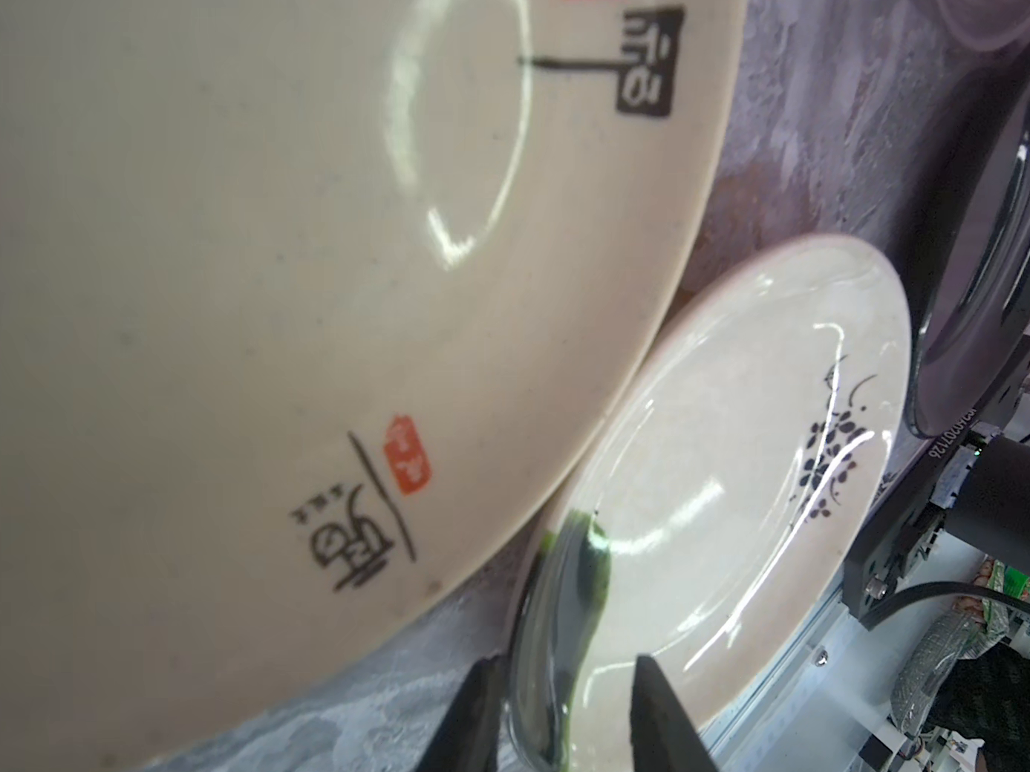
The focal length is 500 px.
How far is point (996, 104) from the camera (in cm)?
14.8
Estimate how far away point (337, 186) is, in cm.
6.3
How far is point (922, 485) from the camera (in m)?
0.279
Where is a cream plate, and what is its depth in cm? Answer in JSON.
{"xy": [708, 512], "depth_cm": 15.0}
